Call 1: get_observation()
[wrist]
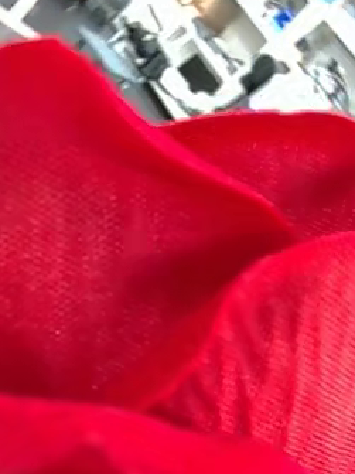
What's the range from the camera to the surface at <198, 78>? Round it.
Somewhere near 6.1 m.
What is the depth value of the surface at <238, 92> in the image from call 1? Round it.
Close to 2.3 m.
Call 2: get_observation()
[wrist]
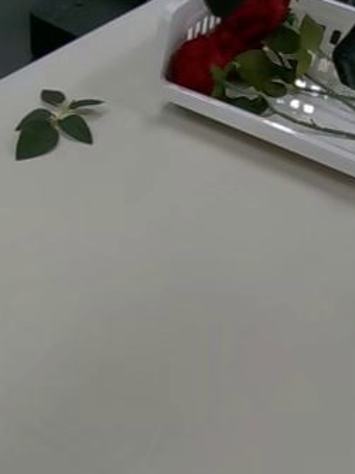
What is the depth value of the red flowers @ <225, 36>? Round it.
Roughly 0.8 m from the viewpoint.
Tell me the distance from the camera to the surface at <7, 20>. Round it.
I'd estimate 2.8 m.
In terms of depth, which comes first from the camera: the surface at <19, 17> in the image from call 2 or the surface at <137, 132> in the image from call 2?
The surface at <137, 132> in the image from call 2, it seems.
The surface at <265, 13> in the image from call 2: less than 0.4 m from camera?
no
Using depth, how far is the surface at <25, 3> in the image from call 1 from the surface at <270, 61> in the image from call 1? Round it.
Roughly 2.6 m in a straight line.
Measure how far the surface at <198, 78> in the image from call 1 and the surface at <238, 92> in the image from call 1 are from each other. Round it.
~3.9 m
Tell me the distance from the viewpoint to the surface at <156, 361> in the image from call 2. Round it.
Close to 0.5 m.
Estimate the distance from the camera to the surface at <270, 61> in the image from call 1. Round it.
The camera is 2.2 m from the surface at <270, 61> in the image from call 1.
